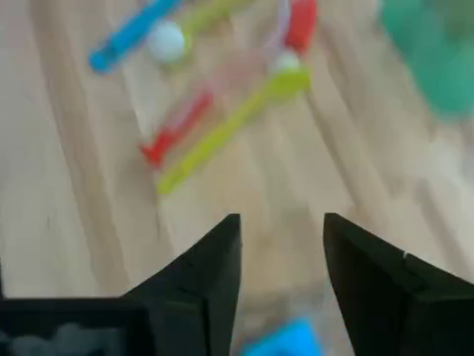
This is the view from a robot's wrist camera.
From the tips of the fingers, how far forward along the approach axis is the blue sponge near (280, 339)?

114 millimetres

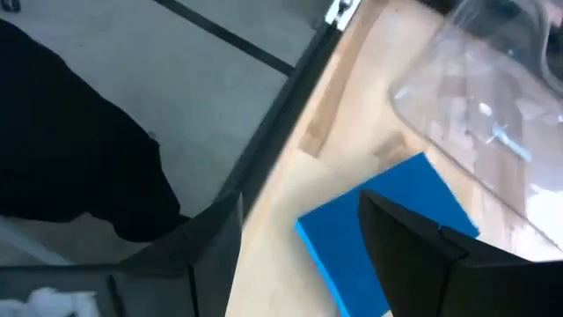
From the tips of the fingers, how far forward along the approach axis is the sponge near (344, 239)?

36 millimetres

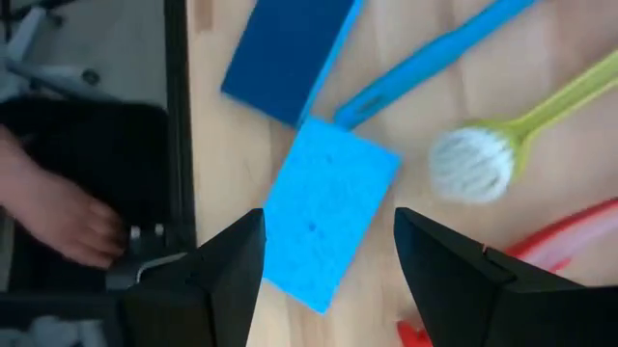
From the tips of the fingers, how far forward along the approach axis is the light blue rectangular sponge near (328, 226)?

67 millimetres

